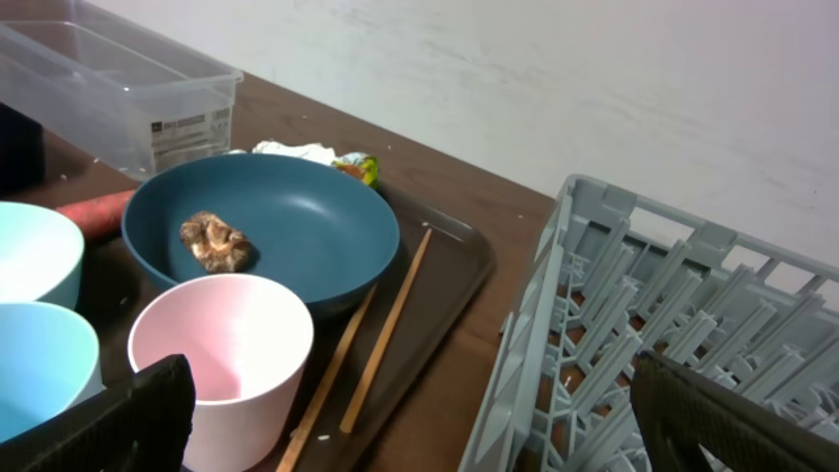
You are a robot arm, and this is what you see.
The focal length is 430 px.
1. A person stands in front of the camera, facing it. Which of their hands, left or right, is nearer to the pink cup?
Right
2. To get the pink cup out of the picture by the longest sideways route, do I slide it right or left?
Right
